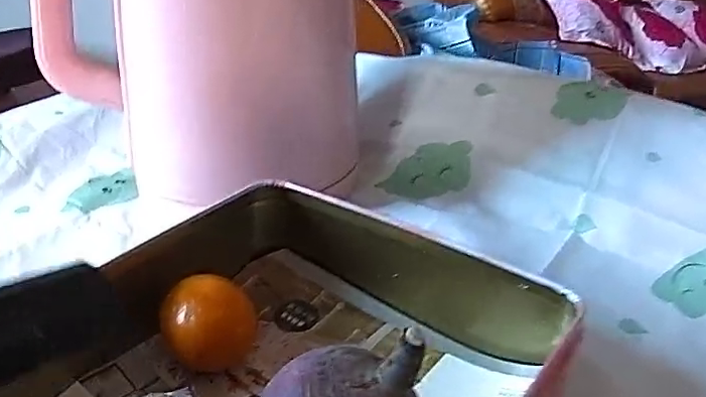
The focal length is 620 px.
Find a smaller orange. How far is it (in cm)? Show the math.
Pixel: (209, 316)
Endpoints: (187, 277), (231, 366)
Size in the image = √((231 - 187)² + (366 - 277)²) = 99 px
Real size ≈ 3.7 cm
Depth = focal length × real size / size in the image = 620 × 3.7 / 99 = 23.2 cm
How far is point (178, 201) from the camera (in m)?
0.331
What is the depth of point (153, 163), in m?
0.332
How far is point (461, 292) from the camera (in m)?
0.234
